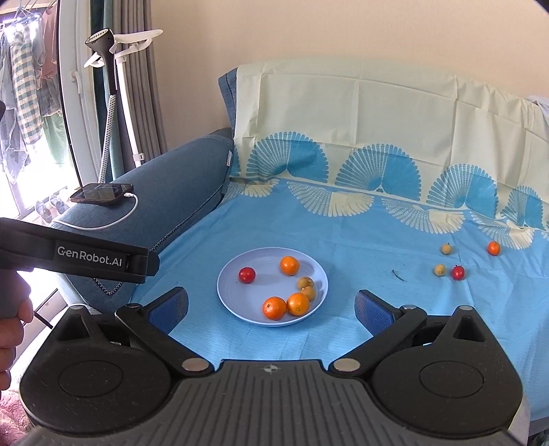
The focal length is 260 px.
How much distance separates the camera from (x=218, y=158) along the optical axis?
2.442ft

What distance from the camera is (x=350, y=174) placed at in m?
0.728

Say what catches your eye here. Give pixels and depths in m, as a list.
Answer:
- fruit-filled lilac plate [233,292]: 0.443 m

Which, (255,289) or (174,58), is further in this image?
(174,58)

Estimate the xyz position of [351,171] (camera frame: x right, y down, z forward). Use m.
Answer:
(0.234, -0.173, 0.723)

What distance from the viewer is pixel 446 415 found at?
0.033 m

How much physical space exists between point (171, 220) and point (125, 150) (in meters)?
0.548

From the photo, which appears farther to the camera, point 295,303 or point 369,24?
point 369,24

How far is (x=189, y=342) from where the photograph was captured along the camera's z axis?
35.8 cm

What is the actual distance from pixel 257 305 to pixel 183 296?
1.032 feet

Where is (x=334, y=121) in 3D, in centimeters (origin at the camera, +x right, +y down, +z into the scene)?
(18.1, -31.5, 68.6)

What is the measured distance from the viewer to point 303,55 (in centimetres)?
72.5

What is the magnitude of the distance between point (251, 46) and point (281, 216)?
659 mm

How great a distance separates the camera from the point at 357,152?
0.698m

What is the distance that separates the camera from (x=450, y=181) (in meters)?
0.631

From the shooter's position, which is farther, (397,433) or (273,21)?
(273,21)

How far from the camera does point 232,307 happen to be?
0.407 metres

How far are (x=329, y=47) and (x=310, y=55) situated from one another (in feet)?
0.239
